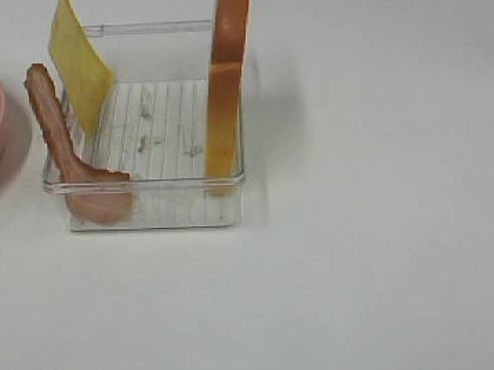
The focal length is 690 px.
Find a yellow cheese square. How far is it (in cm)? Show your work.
Position in the image: (80, 61)
Edges: (58, 3), (101, 114)
Size in the image = sqrt((101 - 58)^2 + (114 - 3)^2) = 119 px
True size ≈ 8.9 cm
Depth = focal length * true size / size in the image = 690 * 8.9 / 119 = 51.6 cm
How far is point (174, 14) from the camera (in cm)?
65.1
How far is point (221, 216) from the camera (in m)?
0.471
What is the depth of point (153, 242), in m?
0.473
